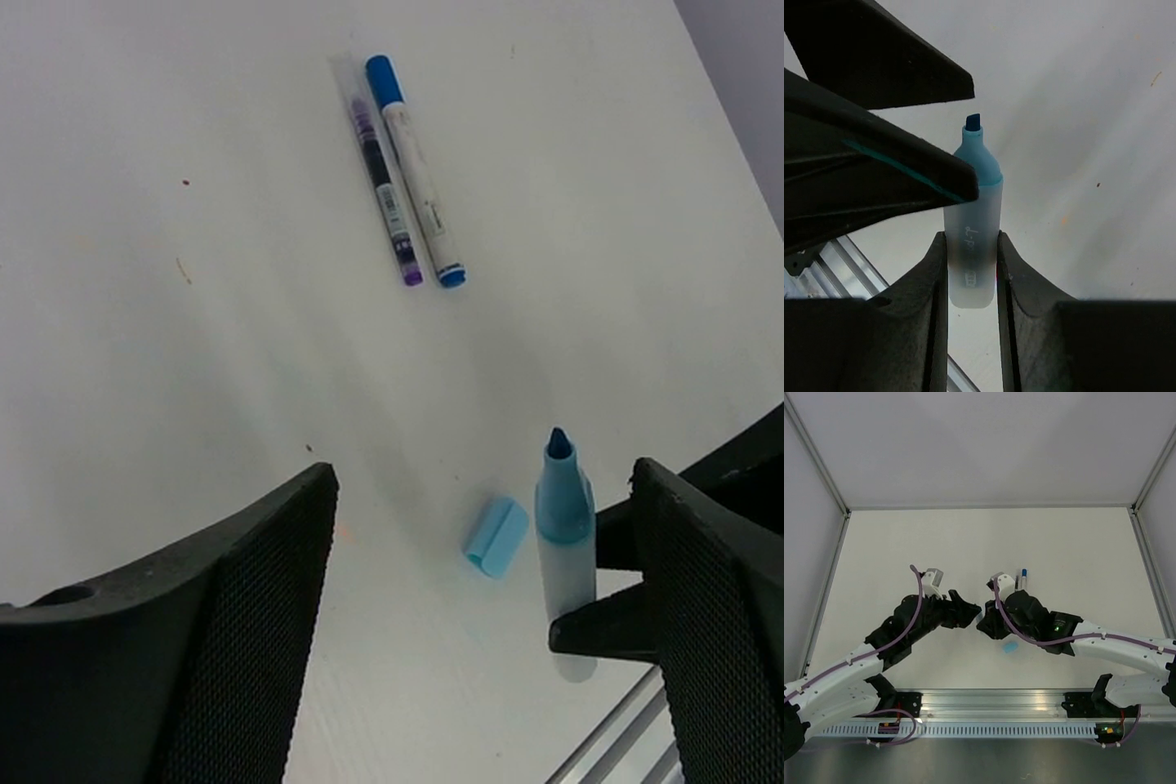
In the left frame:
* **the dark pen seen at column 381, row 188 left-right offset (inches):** 2.2 to the left
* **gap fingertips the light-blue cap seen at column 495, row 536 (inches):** 7.5
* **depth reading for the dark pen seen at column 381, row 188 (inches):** 14.1
